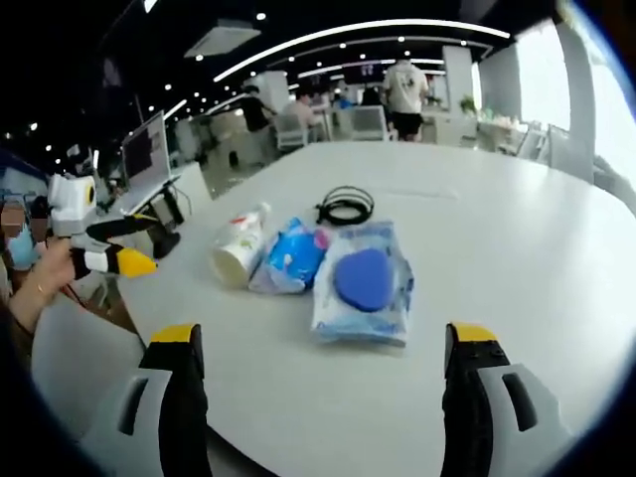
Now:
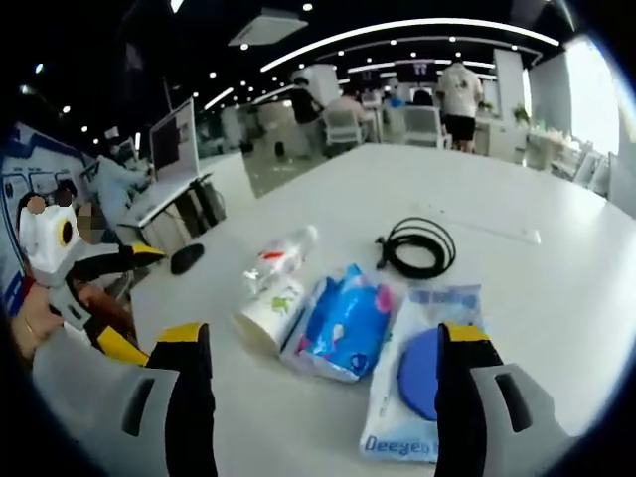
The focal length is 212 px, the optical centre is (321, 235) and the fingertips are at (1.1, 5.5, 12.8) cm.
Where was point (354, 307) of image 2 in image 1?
[298, 244]
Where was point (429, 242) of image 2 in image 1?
[356, 204]
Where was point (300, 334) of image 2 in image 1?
[262, 267]
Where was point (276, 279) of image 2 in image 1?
[242, 232]
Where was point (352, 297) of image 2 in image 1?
[296, 238]
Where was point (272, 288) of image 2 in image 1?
[240, 236]
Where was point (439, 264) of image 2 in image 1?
[363, 216]
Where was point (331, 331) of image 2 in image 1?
[282, 258]
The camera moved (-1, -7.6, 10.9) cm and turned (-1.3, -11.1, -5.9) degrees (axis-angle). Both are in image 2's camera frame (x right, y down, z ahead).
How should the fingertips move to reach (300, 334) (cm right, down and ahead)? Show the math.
In image 1: (262, 267)
Lens distortion: too large to triangulate
Depth ~ 22.8 cm
Right of the camera ~ -2.5 cm
Down from the camera ~ 11.7 cm
Offset = (right, down, depth) - fingertips = (-2.5, 11.7, 22.8) - (1.1, 5.5, 12.8) = (-3.6, 6.2, 10.0) cm
Is that point where the fingertips would close? no
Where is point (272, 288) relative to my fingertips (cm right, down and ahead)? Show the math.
In image 1: (240, 236)
Lens distortion: small
Without the rotation = (240, 236) rotated by (1.3, 11.1, 5.9) degrees = (285, 225)
Disparity in y = 225 - 288 = -63 px
Pixels from centre = 225 - 235 = -10 px
Depth = (focal length * move down - pixels from centre * move ahead) / disparity = (212 * (-7.6) - (-10) * 10.9) / (-63) = (-1611.2 - (-109)) / (-63) = -1502.2 / (-63) = 23.8 cm
Right of the camera ~ -5.8 cm
Down from the camera ~ 6.3 cm
Offset = (right, down, depth) - fingertips = (-5.8, 6.3, 23.8) - (1.1, 5.5, 12.8) = (-6.9, 0.8, 11.0) cm
Is that point where the fingertips would close? no
